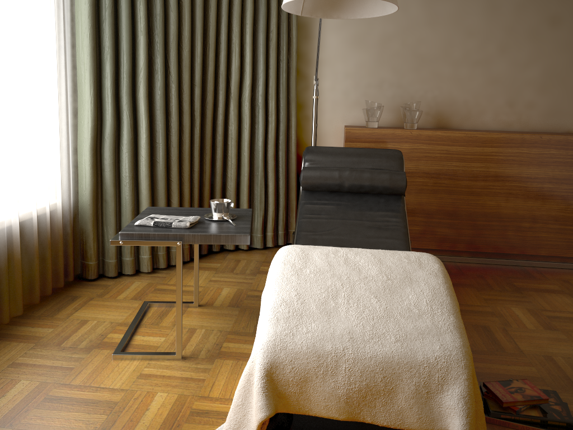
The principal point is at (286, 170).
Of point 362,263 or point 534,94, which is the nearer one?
point 362,263

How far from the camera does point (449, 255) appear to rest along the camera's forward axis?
342cm

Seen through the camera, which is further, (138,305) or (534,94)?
(534,94)

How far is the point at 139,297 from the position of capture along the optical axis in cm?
263

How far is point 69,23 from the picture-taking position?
103 inches

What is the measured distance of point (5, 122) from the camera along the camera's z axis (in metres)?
2.15

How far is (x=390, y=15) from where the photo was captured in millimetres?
3658

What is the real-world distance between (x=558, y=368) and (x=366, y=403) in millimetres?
1145

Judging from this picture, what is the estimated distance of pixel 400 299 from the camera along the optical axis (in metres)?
1.54

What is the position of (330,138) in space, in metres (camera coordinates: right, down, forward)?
(0.34, -0.25, 3.82)

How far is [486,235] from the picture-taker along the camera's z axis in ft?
11.0

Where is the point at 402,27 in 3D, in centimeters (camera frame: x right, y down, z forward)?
(86, -106, 366)

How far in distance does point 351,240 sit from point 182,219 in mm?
851

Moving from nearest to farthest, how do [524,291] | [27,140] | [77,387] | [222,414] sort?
[222,414] → [77,387] → [27,140] → [524,291]

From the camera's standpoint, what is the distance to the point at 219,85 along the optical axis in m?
3.25

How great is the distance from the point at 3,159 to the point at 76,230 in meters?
0.76

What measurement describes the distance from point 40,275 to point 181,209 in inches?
32.0

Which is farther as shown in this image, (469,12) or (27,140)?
(469,12)

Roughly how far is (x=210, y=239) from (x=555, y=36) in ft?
9.88

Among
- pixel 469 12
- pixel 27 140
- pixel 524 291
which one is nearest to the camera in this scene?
pixel 27 140

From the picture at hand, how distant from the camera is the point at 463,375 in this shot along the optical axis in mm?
1335

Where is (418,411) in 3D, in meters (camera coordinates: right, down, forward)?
(0.35, 0.65, 1.32)

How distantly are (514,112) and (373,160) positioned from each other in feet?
5.00
